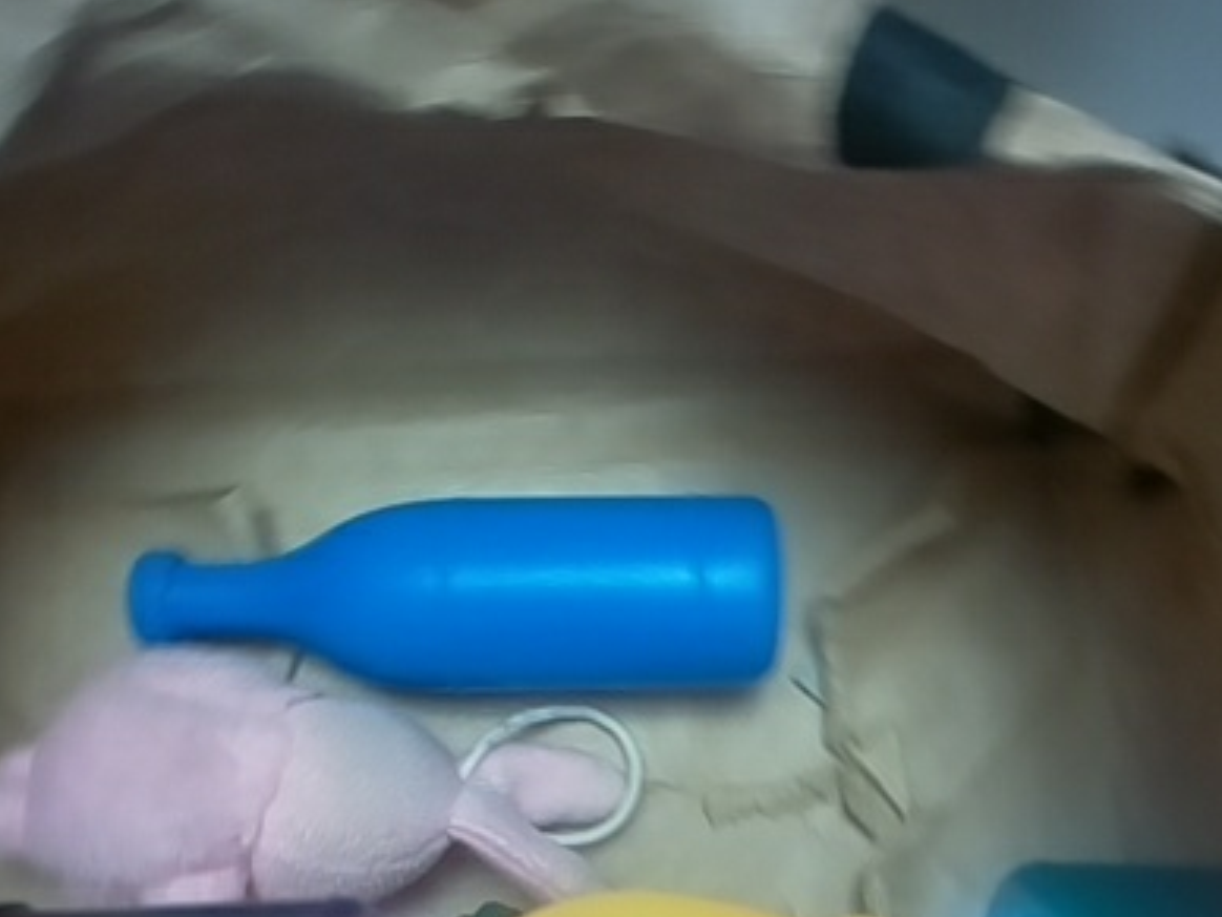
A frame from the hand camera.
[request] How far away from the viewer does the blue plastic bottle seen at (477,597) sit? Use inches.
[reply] 7 inches
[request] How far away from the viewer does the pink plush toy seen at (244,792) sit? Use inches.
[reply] 6 inches
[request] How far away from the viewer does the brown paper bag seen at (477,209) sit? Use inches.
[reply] 7 inches
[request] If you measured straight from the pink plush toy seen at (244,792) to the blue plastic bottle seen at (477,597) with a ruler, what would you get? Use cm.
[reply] 5 centimetres
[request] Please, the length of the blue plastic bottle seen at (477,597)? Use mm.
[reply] 112 millimetres
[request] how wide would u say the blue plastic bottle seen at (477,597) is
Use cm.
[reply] 3 centimetres
